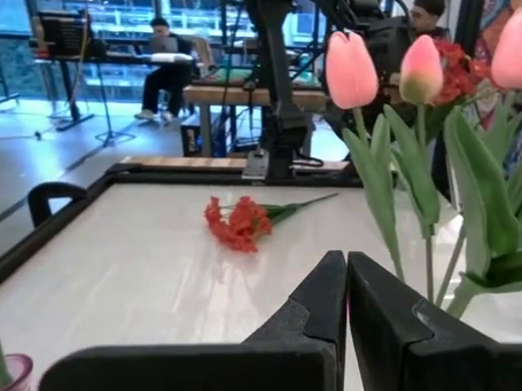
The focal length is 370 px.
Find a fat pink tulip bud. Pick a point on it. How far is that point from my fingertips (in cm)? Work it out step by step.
Where the fingertips would meet: at (345, 270), depth ≈ 11.0 cm
Fat pink tulip bud: at (351, 79), depth ≈ 23.1 cm
Ahead = object depth - fingertip depth = 23.1 - 11.0 = 12.1 cm
Right of the fingertips ≈ 1.5 cm
Down from the fingertips ≈ -9.7 cm
Total distance = sqrt(ahead^2 + right^2 + down^2) = sqrt(12.1^2 + 1.5^2 + (-9.7)^2) = 15.6 cm
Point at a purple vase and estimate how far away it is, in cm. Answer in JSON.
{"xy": [21, 361], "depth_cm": 24.6}
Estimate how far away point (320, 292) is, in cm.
7.7
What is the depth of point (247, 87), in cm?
198.9
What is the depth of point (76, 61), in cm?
353.4
